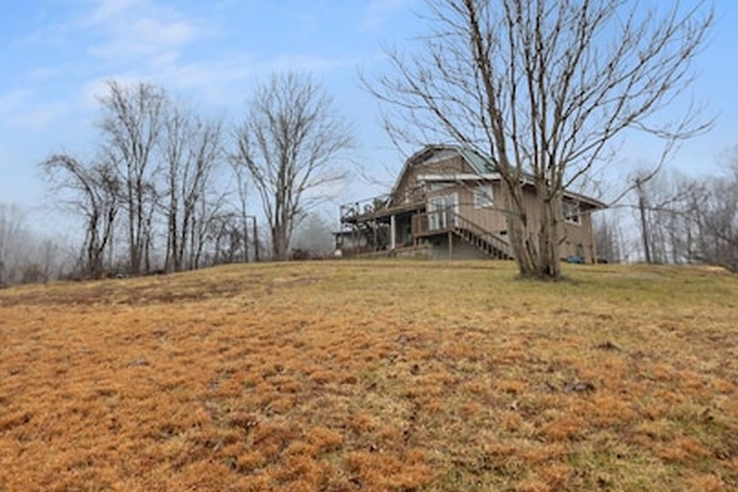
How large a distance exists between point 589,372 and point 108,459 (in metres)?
5.00

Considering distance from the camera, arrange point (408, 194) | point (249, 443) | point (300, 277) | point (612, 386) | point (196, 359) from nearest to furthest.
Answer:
point (249, 443), point (612, 386), point (196, 359), point (300, 277), point (408, 194)

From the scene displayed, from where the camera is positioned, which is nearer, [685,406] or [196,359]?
[685,406]

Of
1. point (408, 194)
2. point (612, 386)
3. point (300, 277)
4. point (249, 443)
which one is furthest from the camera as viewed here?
point (408, 194)

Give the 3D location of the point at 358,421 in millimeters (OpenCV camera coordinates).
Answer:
(-121, 1638, 4822)

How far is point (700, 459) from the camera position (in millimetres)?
4270

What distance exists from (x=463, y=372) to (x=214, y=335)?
4.06 m

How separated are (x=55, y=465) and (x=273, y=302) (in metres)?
6.94

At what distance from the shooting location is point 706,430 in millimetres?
4758

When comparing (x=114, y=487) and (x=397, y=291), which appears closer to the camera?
(x=114, y=487)

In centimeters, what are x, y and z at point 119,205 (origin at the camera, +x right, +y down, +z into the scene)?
(-1518, -241, 2897)

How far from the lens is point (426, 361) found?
6.44m

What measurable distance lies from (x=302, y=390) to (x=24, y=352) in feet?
16.8

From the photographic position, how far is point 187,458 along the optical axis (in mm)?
4225

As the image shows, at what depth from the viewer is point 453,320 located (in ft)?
27.8

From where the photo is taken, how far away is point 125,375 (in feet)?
20.5

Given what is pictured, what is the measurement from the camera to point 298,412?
5.08 meters

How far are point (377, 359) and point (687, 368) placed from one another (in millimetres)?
3458

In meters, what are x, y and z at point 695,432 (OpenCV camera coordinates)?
(2.69, 1.56, 4.74)

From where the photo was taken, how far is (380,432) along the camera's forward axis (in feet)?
15.1

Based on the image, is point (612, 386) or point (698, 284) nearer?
point (612, 386)

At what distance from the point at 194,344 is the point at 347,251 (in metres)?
25.2

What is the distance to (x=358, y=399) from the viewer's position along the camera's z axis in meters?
5.37
